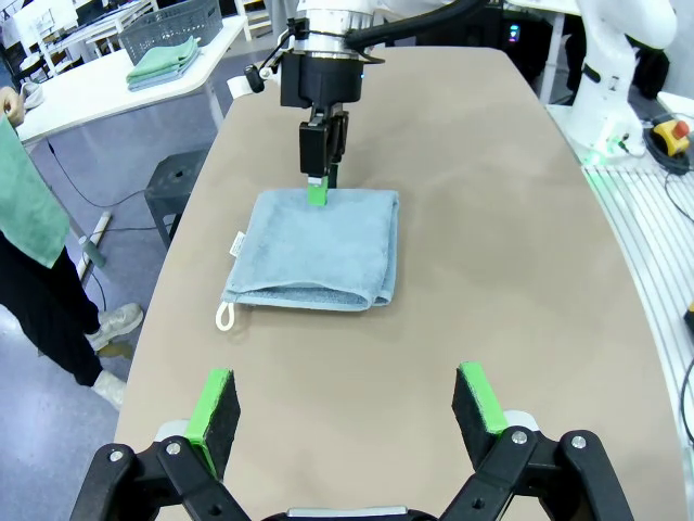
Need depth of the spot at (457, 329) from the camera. roughly 38.8 cm
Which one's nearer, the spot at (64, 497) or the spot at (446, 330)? the spot at (446, 330)
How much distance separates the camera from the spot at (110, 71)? roughly 107.0 cm
